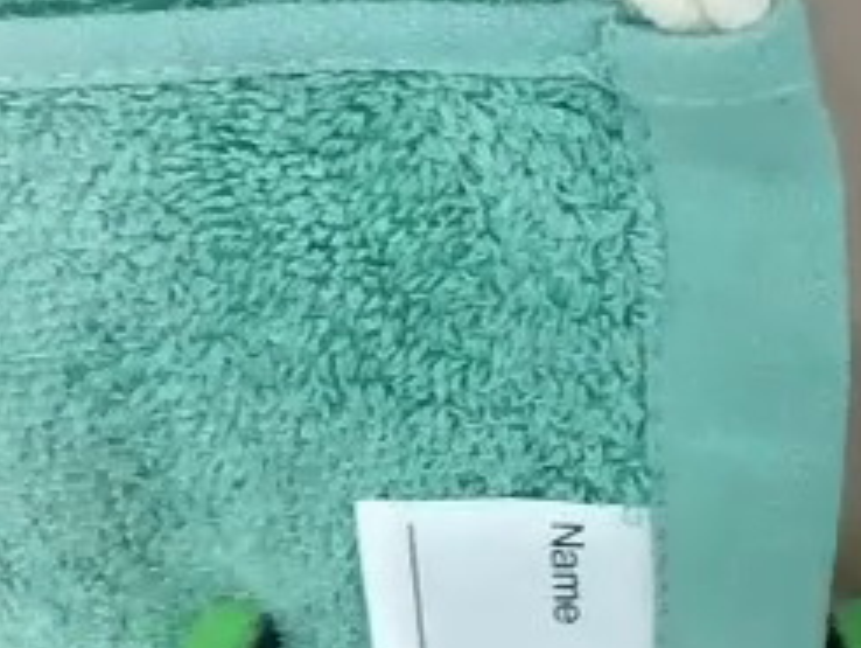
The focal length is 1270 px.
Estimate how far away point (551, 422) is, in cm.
12.6
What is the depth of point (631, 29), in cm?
10.7
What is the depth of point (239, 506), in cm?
12.5
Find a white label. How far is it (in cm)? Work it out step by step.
Location: (512, 607)
Opposite edges: (372, 621), (652, 621)
Size in pixels = 652 − 372 = 280 px
Real size ≈ 3.0 cm
Distance = focal length × real size / size in pixels = 1270 × 3.0 / 280 = 13.6 cm
